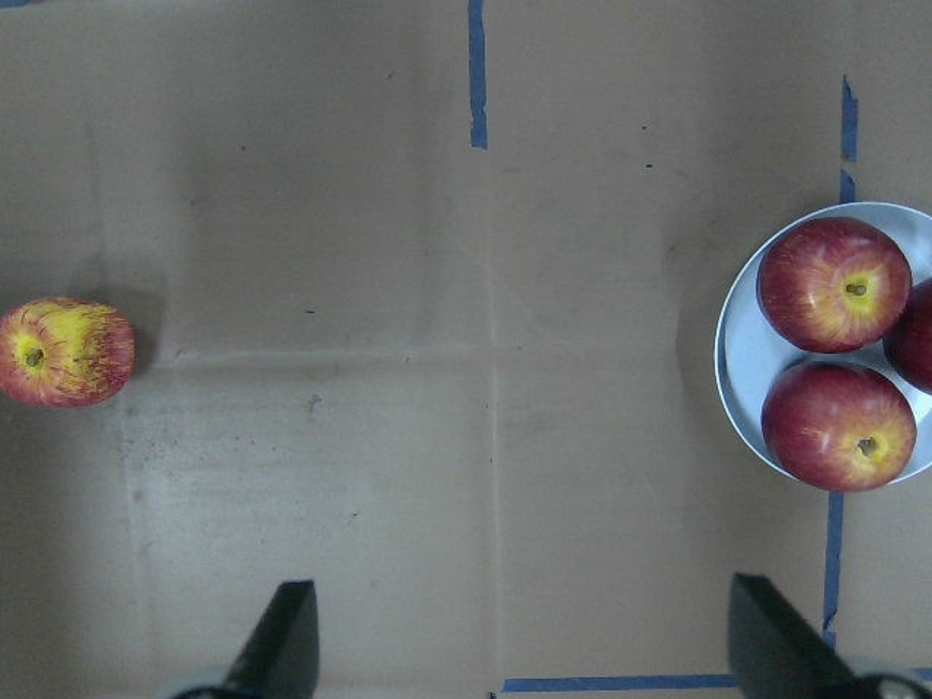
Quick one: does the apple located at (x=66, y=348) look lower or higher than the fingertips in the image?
higher
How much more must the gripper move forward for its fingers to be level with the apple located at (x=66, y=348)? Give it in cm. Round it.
23 centimetres
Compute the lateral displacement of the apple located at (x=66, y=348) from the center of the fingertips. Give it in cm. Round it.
left: 25 centimetres
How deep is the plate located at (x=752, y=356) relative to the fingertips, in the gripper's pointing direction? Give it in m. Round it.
0.28 metres
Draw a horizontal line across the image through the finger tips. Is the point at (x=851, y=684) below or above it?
below
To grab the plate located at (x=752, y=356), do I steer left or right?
right
